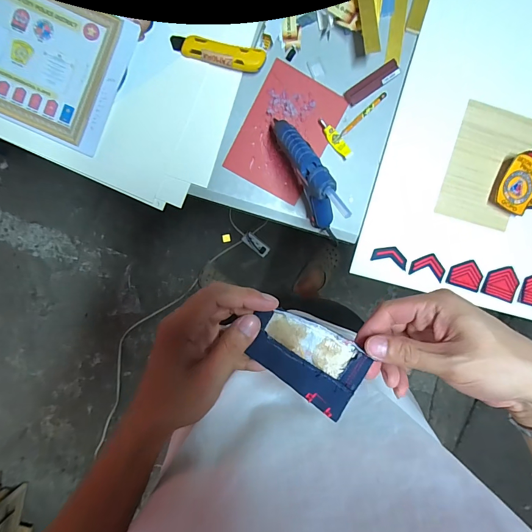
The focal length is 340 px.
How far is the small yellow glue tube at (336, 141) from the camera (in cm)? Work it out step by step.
Edge pixels: (318, 120), (349, 155)
Real size parallel to the image plane ≈ 7.8 cm
Size in the image = √((349 − 318)² + (155 − 120)²) = 47 px
Depth = focal length × real size / size in the image = 340 × 7.8 / 47 = 56.4 cm
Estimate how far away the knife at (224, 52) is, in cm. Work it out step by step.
Edge pixels: (171, 44), (264, 63)
Real size parallel to the image plane ≈ 15.0 cm
Size in the image = √((264 − 171)² + (63 − 44)²) = 95 px
Depth = focal length × real size / size in the image = 340 × 15.0 / 95 = 53.7 cm
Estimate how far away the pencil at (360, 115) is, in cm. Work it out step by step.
Edge pixels: (336, 139), (386, 92)
Real size parallel to the image plane ≈ 11.5 cm
Size in the image = √((386 − 336)² + (139 − 92)²) = 69 px
Depth = focal length × real size / size in the image = 340 × 11.5 / 69 = 56.7 cm
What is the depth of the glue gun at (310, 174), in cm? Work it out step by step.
Edge pixels: (275, 119), (329, 228)
Real size parallel to the image plane ≈ 18.1 cm
Size in the image = √((329 − 275)² + (228 − 119)²) = 122 px
Depth = focal length × real size / size in the image = 340 × 18.1 / 122 = 50.4 cm
